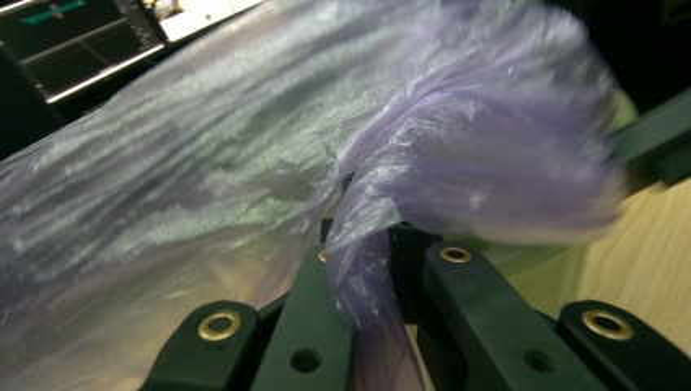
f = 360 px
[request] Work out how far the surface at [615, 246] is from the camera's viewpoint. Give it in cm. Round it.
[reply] 33
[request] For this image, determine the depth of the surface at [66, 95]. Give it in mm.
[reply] 1450
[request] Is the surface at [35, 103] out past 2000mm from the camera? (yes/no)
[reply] No
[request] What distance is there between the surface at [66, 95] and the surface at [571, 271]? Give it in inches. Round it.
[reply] 72
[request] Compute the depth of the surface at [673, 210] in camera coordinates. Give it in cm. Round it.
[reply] 34
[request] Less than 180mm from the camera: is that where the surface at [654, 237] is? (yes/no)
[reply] No
